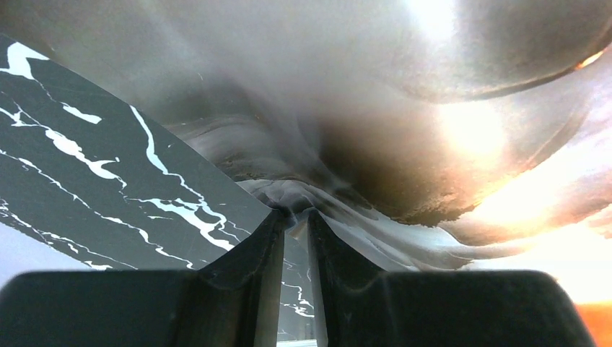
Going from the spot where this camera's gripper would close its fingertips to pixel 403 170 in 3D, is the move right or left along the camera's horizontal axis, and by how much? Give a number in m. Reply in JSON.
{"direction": "right", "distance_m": 0.042}

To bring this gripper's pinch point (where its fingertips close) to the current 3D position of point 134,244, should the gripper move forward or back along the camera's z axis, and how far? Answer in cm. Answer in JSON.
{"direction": "forward", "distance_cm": 2.2}

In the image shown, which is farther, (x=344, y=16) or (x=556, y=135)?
(x=556, y=135)

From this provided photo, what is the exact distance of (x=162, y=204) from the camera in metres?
0.141

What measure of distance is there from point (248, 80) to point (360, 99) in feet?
0.114

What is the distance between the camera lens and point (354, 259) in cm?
8.6

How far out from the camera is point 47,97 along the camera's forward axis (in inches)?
3.77

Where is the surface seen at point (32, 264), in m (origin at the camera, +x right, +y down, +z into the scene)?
(-0.165, 0.054, 0.190)

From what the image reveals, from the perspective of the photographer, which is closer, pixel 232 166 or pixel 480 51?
pixel 480 51

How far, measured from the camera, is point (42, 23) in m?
0.080

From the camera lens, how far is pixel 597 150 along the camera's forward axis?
0.109m

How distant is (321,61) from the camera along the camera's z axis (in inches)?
3.47

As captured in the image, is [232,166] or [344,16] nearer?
[344,16]

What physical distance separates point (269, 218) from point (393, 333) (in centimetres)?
9.8

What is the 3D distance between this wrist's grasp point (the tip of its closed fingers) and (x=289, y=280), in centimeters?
8.1

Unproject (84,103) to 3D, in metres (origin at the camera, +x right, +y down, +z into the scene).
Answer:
(-0.069, -0.023, 0.098)

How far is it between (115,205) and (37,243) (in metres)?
0.070

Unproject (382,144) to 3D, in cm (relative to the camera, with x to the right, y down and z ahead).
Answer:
(2.9, -1.1, 11.1)

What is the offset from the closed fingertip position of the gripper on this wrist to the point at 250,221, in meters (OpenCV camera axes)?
(-0.022, 0.004, 0.002)

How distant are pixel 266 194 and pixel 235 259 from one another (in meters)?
0.053

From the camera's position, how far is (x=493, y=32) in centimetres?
8.0

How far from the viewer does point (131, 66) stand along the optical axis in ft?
0.296

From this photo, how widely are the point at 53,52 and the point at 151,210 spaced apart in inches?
3.03

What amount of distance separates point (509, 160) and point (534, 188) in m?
0.024

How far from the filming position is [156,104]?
10.1 cm
